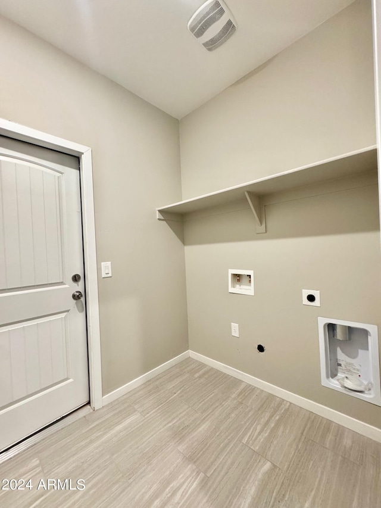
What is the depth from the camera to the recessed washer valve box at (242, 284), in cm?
188.8
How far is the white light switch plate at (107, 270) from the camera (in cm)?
168.9
